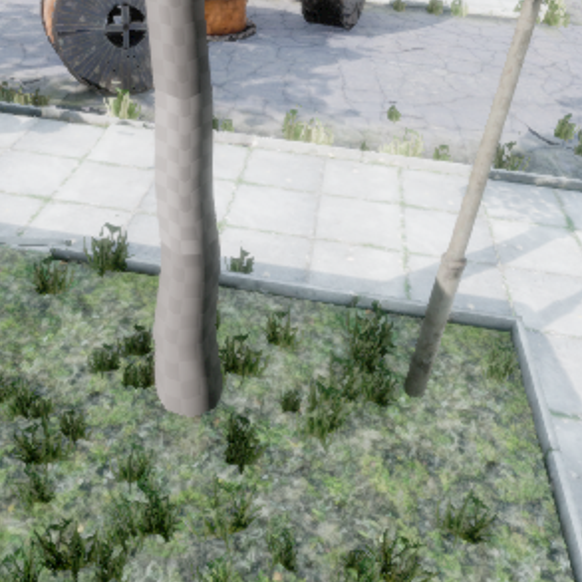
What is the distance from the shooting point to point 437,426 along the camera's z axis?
16.7ft

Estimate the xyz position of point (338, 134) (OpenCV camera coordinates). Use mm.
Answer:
(670, -2318, 9119)

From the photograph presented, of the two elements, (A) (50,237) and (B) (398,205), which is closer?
(A) (50,237)

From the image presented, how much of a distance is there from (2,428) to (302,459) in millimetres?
2177

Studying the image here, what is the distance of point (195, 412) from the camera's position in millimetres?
4868

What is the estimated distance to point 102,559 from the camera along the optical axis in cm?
385

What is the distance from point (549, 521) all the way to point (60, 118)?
7.51 m

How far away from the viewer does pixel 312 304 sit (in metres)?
6.05

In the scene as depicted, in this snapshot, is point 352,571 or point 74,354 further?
point 74,354

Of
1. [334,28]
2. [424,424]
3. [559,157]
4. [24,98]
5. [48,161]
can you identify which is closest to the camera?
[424,424]

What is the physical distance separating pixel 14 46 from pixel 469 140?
7956 millimetres

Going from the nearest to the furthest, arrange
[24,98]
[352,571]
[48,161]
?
[352,571], [48,161], [24,98]

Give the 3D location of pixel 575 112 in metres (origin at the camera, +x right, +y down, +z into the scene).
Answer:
(4.72, -3.05, 10.72)

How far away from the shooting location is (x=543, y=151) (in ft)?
30.6

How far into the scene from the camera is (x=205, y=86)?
3.41m

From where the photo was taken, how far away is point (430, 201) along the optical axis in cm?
784

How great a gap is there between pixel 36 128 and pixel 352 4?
765cm

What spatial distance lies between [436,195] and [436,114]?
271 centimetres

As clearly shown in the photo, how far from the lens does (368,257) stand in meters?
6.76

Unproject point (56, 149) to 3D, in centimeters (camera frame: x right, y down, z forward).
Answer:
(-304, -185, 790)

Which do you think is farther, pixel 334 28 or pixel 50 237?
pixel 334 28

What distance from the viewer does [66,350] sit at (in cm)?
524

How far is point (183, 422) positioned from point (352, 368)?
1.33m
